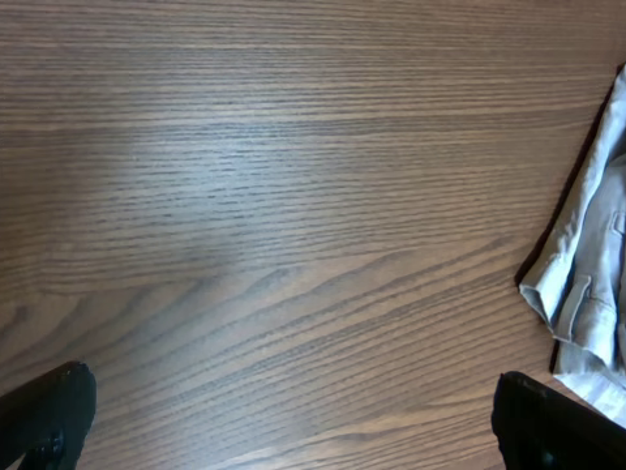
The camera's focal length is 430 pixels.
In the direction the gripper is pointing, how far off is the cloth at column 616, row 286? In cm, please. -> approximately 21.8 centimeters
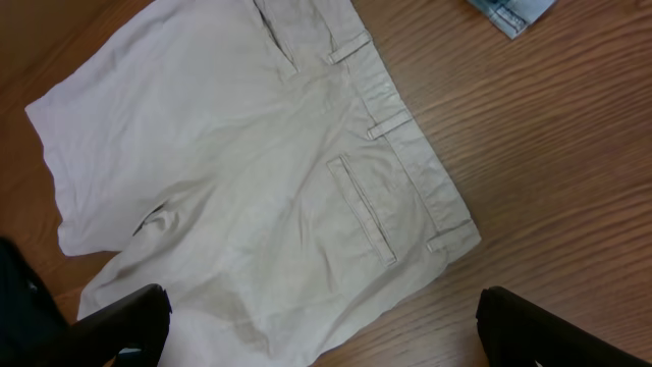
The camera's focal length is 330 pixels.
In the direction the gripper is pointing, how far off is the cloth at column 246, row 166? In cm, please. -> approximately 34.0 centimeters
